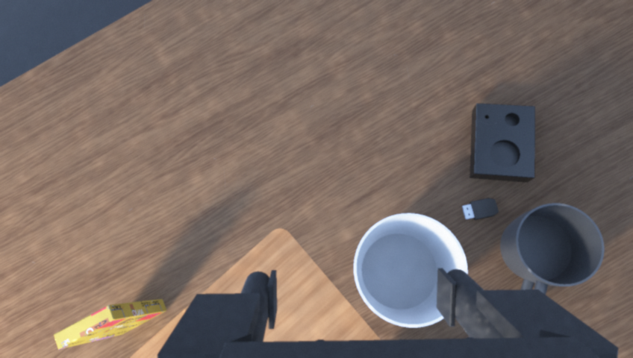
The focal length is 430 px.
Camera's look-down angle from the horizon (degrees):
75
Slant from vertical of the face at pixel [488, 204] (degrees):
88
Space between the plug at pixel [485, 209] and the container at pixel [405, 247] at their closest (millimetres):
47
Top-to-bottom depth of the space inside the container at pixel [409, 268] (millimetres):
125
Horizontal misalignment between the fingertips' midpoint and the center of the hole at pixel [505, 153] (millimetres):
193
